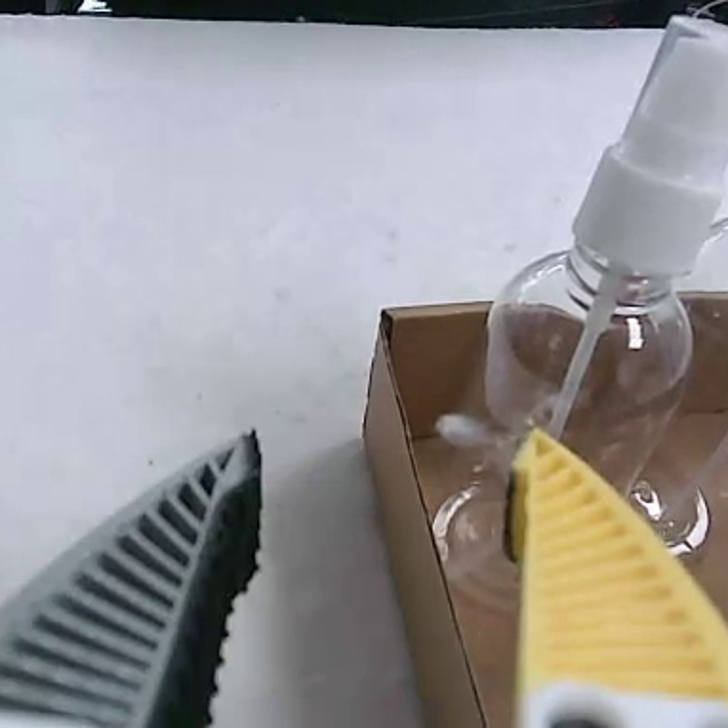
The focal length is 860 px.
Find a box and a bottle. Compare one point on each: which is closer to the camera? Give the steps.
Box: pixel (404, 456), depth ≈ 21.0 cm
Bottle: pixel (586, 361), depth ≈ 17.1 cm
Comparison: 17.1 < 21.0
Answer: bottle
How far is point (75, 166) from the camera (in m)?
0.358
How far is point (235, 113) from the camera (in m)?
0.393
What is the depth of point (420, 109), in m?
0.402
